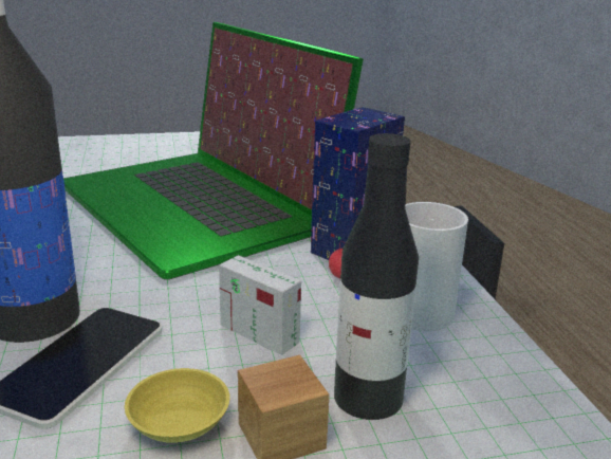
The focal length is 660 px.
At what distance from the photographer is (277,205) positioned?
3.020 feet

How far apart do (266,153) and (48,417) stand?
0.528 metres

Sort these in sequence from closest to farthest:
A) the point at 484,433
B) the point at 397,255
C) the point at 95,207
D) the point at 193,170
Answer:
the point at 397,255, the point at 484,433, the point at 95,207, the point at 193,170

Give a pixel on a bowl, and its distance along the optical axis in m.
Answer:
(177, 404), 0.549 m

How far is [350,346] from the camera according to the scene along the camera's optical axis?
0.524m

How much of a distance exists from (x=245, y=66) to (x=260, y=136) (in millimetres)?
113

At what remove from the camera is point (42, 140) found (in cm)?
57.2

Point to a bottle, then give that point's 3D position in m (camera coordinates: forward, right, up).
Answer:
(377,289), at (0.493, 0.054, -0.045)

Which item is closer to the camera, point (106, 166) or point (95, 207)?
point (95, 207)

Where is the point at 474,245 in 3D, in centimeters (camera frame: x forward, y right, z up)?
(227.7, 58.5, -5.6)

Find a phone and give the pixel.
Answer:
[71, 368]

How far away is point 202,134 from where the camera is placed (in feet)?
3.620

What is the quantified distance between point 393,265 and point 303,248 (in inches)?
13.74

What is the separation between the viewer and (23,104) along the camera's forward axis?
548 mm

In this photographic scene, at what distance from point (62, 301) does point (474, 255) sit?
1.837 meters

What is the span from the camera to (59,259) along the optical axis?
622 millimetres

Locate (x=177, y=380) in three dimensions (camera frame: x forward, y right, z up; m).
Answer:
(0.560, -0.109, -0.127)

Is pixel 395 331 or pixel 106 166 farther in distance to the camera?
pixel 106 166

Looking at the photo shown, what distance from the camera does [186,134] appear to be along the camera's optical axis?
4.116 feet

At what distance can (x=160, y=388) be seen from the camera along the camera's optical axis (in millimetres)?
554
